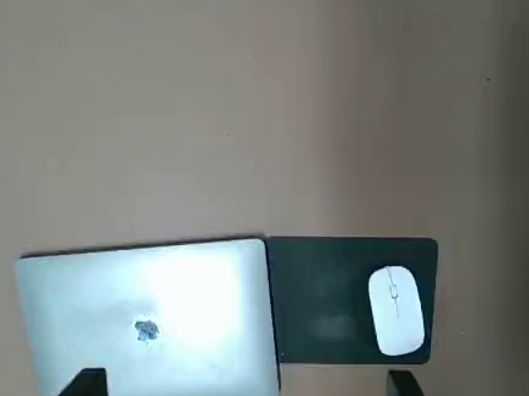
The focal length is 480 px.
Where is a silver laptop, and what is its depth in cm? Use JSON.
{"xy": [177, 323], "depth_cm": 57.7}
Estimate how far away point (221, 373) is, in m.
0.59
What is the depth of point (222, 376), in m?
0.59
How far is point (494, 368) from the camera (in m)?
0.59
